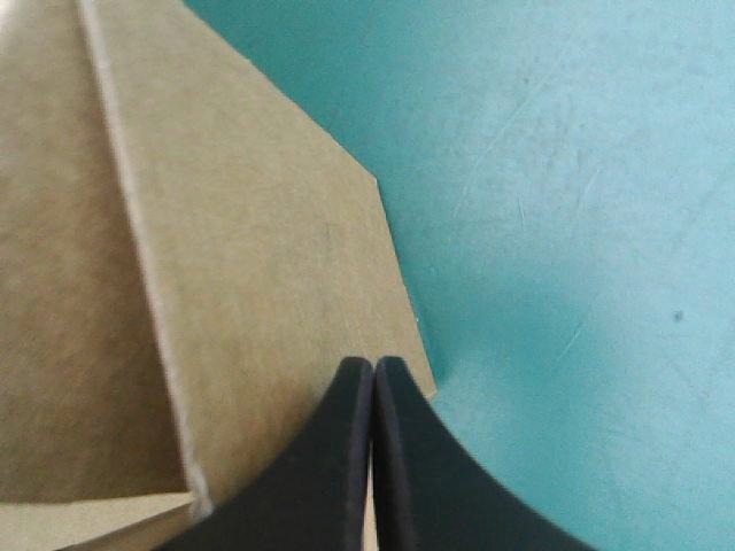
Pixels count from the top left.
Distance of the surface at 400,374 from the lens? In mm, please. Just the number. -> 109
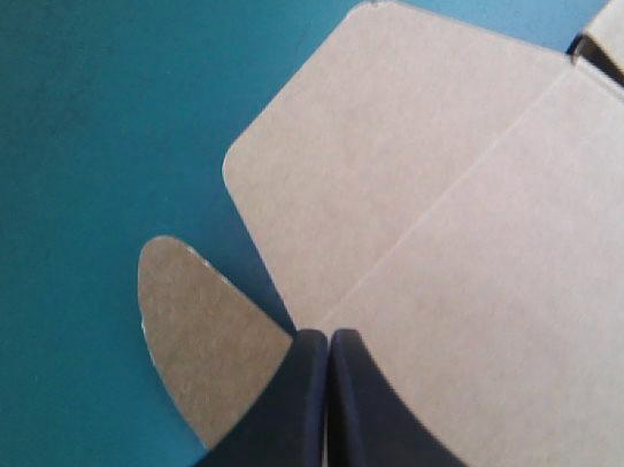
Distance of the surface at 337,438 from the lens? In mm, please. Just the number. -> 94
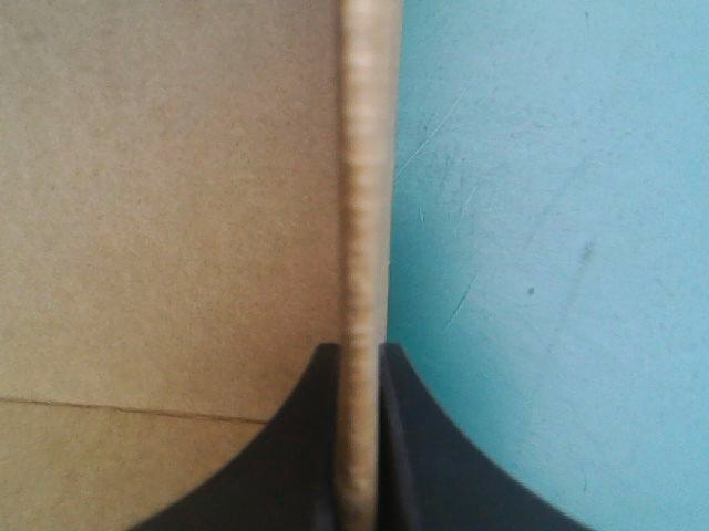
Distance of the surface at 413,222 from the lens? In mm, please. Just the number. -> 332
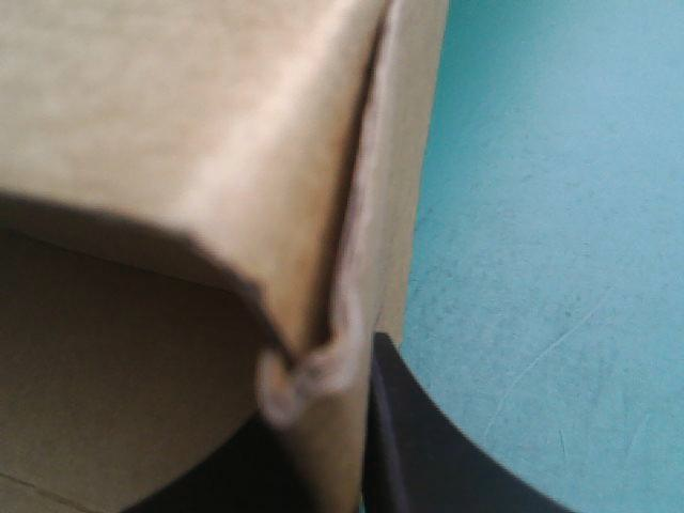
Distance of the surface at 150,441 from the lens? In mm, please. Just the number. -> 211
